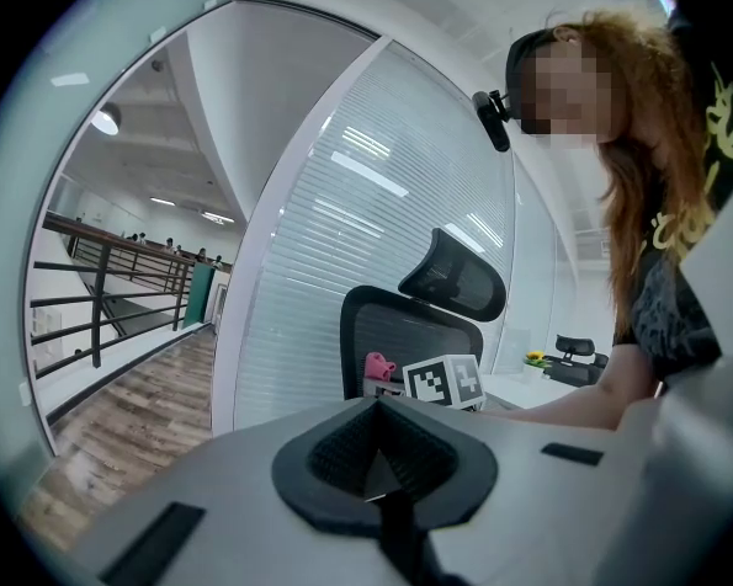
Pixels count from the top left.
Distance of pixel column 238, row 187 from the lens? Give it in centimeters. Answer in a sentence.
The camera is separated from pixel column 238, row 187 by 224.3 centimeters.
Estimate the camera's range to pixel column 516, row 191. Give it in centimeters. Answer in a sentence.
The camera sees pixel column 516, row 191 at a depth of 93.2 centimeters.
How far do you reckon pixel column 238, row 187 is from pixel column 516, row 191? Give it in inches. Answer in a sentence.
Going straight from pixel column 238, row 187 to pixel column 516, row 191 covers 128.9 inches.
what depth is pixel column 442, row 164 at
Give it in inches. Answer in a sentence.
Pixel column 442, row 164 has a depth from the camera of 25.7 inches.
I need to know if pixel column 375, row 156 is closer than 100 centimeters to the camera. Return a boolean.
true
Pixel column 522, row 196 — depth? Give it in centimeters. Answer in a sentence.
From where the picture was taken, pixel column 522, row 196 is about 98.0 centimeters away.
